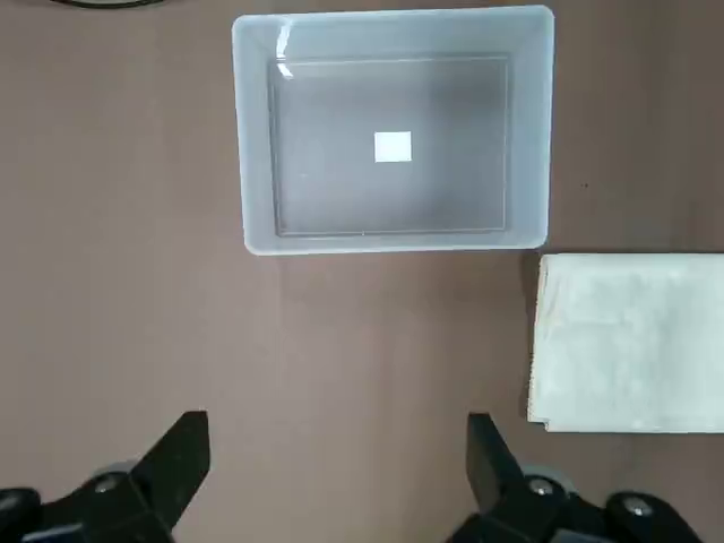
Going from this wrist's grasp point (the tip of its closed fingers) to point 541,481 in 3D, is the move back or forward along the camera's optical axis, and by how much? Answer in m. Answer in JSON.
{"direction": "back", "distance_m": 0.060}

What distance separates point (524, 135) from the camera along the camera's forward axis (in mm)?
508

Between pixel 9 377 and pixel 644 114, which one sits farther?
pixel 9 377

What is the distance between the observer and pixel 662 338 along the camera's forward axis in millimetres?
566

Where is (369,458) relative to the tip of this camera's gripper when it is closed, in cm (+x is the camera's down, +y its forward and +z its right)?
(20.2, 45.5, 1.6)

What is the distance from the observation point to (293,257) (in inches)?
22.53

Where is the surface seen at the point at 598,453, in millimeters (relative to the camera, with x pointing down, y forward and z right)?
(244, 604, 326)

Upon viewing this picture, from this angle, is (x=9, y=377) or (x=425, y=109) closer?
(x=425, y=109)

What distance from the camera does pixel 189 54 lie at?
53.7 centimetres

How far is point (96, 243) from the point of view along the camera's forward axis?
1.880ft

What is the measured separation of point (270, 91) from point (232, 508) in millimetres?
574

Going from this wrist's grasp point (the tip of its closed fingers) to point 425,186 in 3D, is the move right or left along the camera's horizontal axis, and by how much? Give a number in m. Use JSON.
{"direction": "right", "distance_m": 0.087}

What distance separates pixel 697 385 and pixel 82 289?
32.54 inches

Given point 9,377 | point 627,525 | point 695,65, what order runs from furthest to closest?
point 9,377, point 695,65, point 627,525

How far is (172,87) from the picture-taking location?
54.3cm

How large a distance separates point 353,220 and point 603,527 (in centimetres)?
49.7

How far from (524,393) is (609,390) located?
109 mm

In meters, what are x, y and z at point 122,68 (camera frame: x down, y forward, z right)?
(-0.260, 0.541, -0.300)

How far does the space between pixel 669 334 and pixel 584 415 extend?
152 mm

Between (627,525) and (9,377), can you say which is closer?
(627,525)

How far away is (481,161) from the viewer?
554 mm

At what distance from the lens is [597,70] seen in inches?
21.00

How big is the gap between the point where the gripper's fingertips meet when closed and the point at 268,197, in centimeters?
42.8

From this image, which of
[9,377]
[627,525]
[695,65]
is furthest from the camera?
[9,377]

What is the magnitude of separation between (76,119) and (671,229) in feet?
2.534

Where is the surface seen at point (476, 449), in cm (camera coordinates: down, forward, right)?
(4.9, 12.5, 3.2)

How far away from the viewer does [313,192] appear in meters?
0.563
